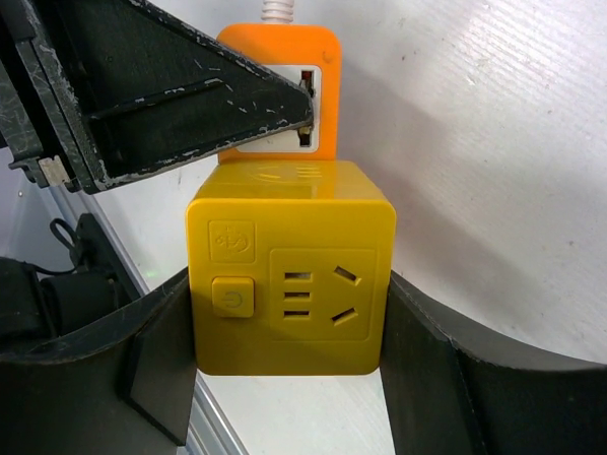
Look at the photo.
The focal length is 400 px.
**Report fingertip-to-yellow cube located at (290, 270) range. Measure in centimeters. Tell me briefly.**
My estimate: 3.6 cm.

